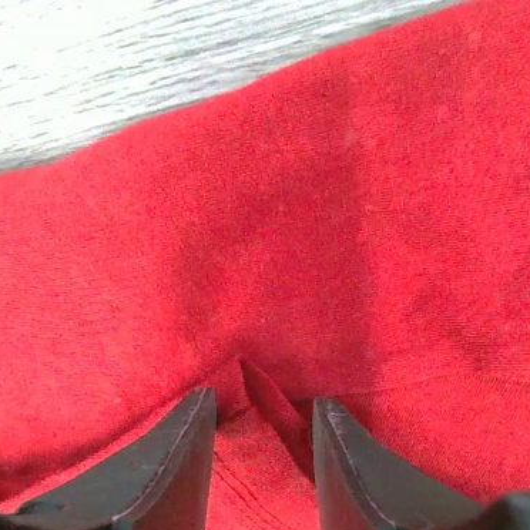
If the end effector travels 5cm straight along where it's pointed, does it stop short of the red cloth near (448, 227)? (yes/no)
No.
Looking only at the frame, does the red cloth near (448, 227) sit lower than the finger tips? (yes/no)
No.
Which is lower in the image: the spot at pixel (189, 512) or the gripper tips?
The spot at pixel (189, 512).
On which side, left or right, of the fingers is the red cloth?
Right.
